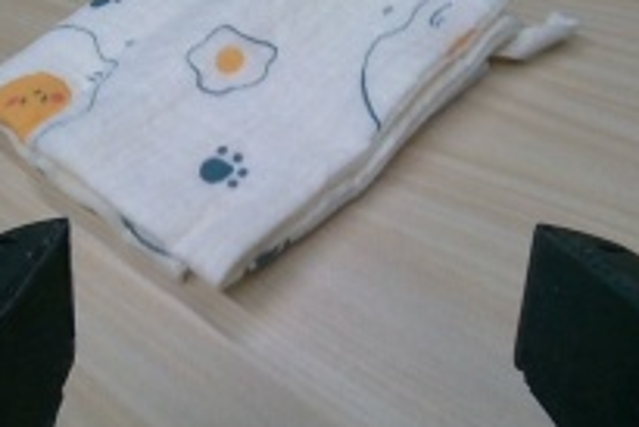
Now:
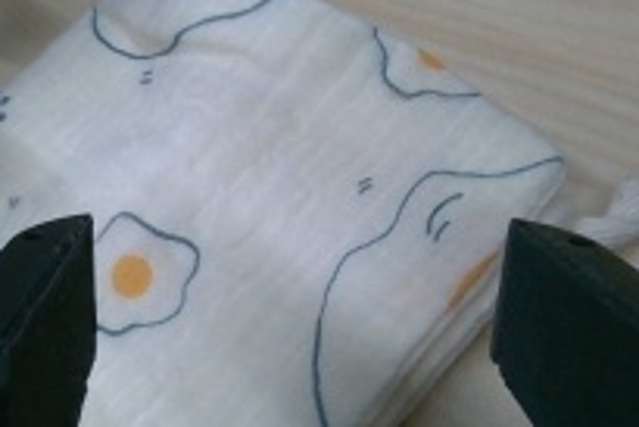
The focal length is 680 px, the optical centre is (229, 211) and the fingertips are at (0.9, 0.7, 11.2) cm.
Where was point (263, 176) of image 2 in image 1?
[319, 8]
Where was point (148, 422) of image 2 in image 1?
[244, 132]
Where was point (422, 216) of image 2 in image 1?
[426, 16]
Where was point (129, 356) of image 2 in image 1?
[229, 103]
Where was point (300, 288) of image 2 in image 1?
[347, 58]
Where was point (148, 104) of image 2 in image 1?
out of view
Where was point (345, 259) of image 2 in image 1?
[377, 41]
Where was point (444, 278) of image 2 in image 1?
[442, 40]
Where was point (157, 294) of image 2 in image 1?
[248, 70]
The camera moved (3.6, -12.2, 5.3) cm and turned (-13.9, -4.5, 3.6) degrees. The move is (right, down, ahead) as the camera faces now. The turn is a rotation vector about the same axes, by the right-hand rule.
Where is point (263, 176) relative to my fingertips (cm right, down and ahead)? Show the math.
In image 1: (319, 8)
Lens distortion: small
With the camera's turn undone = (319, 8) rotated by (13.9, 4.5, -3.6) degrees = (368, -202)
Shift in y = -202 - 176 = -378 px
Pixels from centre = -202 - 211 = -413 px
Depth = (focal length · move down - pixels from centre · move ahead) / shift = (680 · (-12.2) - (-413) · 5.3) / (-378) = (-8296 - (-2188.9)) / (-378) = -6107.1 / (-378) = 16.2 cm
Right of the camera = (x - centre x) · depth / focal length = (263 - 229) · 16.2 / 680 = 0.8 cm
Down from the camera = (y - centre y) · depth / focal length = (176 - 211) · 16.2 / 680 = -0.8 cm
Offset = (right, down, depth) - fingertips = (0.8, -0.8, 16.2) - (0.9, 0.7, 11.2) = (-0.1, -1.5, 5.0) cm
Would closing now pinch that exact spot? no
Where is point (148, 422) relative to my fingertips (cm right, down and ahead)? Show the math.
In image 1: (244, 132)
Lens distortion: small
With the camera's turn undone = (244, 132) rotated by (13.9, 4.5, -3.6) degrees = (290, -47)
Shift in y = -47 - 422 = -469 px
Pixels from centre = -47 - 211 = -258 px
Depth = (focal length · move down - pixels from centre · move ahead) / shift = (680 · (-12.2) - (-258) · 5.3) / (-469) = (-8296 - (-1367.4)) / (-469) = -6928.6 / (-469) = 14.8 cm
Right of the camera = (x - centre x) · depth / focal length = (148 - 229) · 14.8 / 680 = -1.8 cm
Down from the camera = (y - centre y) · depth / focal length = (422 - 211) · 14.8 / 680 = 4.6 cm
Offset = (right, down, depth) - fingertips = (-1.8, 4.6, 14.8) - (0.9, 0.7, 11.2) = (-2.7, 3.9, 3.6) cm
Would closing now pinch that exact spot? no
